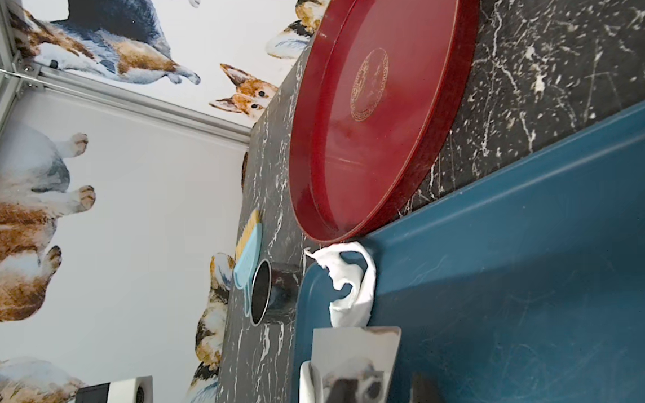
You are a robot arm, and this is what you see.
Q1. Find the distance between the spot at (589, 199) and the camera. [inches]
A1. It's 6.0 in away.

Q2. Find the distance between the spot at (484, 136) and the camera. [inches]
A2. It's 8.9 in away.

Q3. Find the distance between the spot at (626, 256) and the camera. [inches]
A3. It's 5.3 in away.

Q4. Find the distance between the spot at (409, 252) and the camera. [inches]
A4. It's 10.7 in away.

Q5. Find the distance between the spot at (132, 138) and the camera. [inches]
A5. It's 33.8 in away.

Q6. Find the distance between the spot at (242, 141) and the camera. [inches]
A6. It's 36.9 in away.

